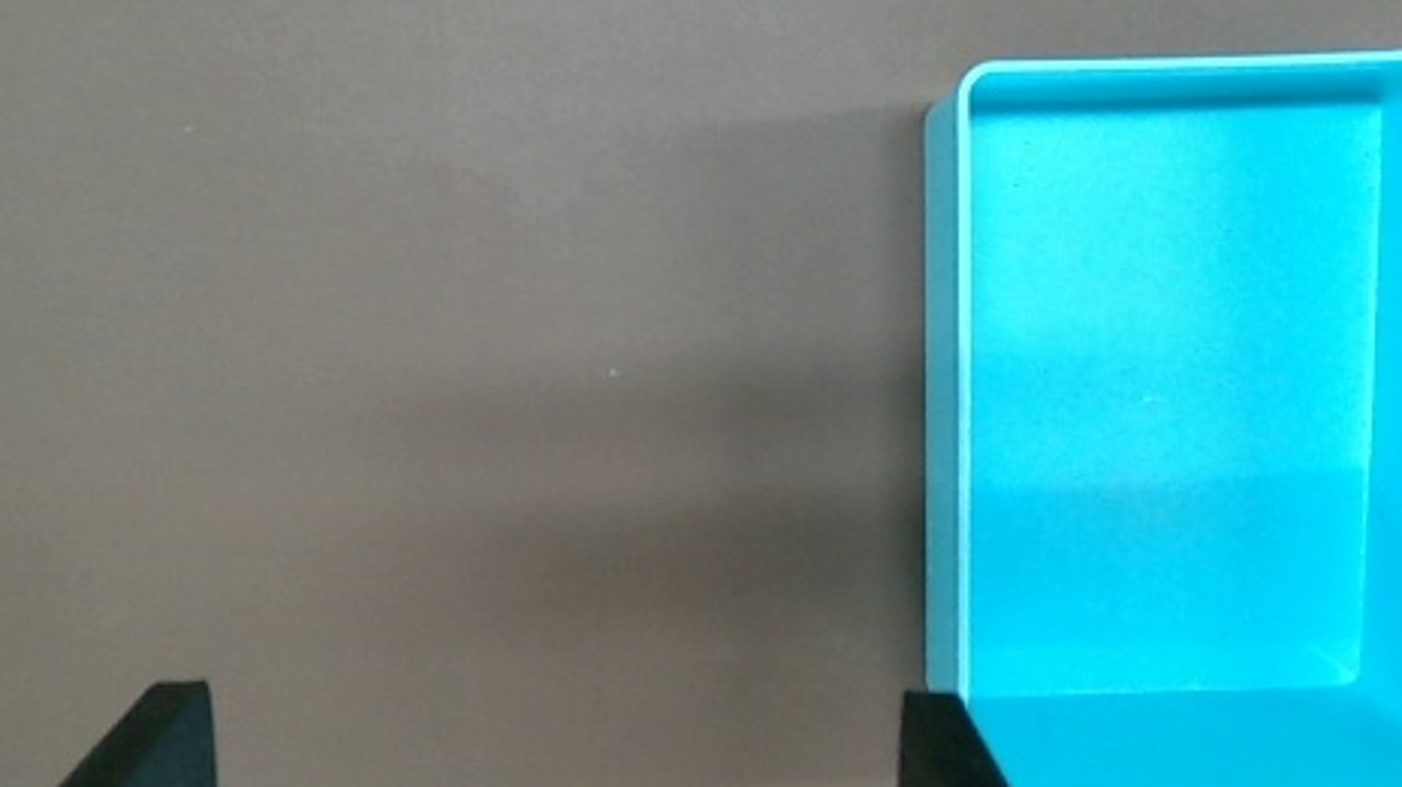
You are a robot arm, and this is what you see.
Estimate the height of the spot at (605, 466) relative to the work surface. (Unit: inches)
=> 0.0 inches
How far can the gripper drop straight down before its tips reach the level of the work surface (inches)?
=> 16.2 inches
